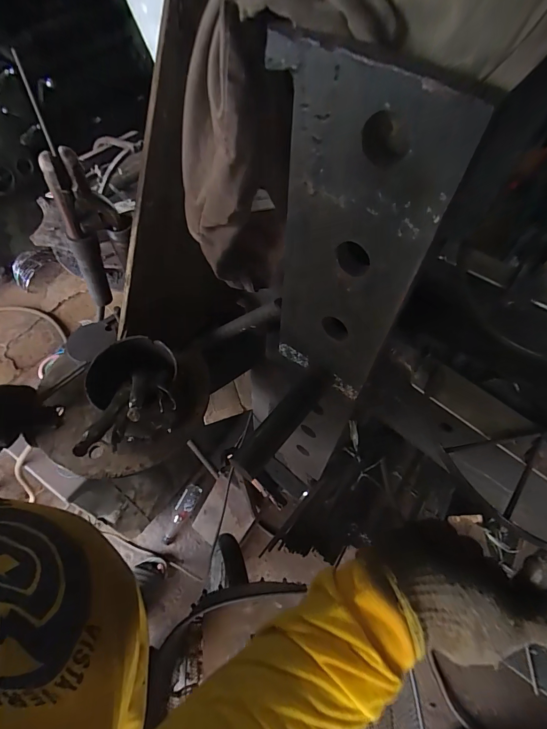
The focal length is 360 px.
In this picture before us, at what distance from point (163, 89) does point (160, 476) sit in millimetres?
919

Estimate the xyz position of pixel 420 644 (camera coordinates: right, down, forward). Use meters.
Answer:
(0.096, 0.183, 0.239)

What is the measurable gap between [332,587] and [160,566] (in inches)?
41.33

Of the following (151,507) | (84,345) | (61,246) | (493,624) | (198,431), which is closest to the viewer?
(493,624)

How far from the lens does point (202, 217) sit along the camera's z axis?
0.355 metres

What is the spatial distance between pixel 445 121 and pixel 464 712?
136.4cm

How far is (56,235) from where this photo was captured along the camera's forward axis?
2.404 ft

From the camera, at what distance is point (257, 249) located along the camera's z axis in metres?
0.430

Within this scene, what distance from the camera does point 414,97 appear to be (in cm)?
20.0

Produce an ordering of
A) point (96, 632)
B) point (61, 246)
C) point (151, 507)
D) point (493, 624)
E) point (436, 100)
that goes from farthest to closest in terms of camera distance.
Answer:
point (151, 507), point (61, 246), point (96, 632), point (493, 624), point (436, 100)

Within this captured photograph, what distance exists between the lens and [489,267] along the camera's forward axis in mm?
506

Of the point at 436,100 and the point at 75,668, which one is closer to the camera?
the point at 436,100

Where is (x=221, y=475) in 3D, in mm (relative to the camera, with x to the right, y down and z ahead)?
(-153, 323, 1063)

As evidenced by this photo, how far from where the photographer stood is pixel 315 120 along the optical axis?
24.7 cm

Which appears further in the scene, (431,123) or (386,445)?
(386,445)

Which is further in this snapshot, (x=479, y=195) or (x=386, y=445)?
(x=386, y=445)

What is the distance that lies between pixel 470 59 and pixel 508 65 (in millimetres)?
20

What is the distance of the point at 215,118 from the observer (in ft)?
0.887

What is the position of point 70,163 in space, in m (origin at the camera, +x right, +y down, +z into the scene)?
(-0.230, -0.229, 0.414)

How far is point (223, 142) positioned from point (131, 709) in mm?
550

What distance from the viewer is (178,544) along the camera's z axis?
3.865ft

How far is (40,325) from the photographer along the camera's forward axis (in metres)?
1.647

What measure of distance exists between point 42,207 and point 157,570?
40.92 inches
